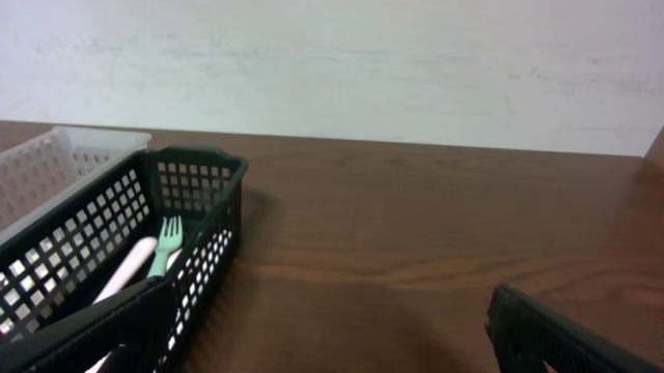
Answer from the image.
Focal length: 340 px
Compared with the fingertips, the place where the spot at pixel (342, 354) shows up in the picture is lower.
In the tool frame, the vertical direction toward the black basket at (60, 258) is down.
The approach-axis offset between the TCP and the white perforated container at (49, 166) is 26.9 centimetres.
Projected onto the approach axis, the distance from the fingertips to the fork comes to 23.1 centimetres.
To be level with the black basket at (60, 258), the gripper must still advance 14.3 centimetres.
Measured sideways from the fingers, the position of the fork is 17.0 centimetres to the left.
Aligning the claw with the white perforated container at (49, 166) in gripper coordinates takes 31.1 centimetres to the left and 6.3 centimetres down.
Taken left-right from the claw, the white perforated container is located 31.1 centimetres to the left.
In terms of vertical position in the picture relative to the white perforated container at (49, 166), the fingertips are further down.
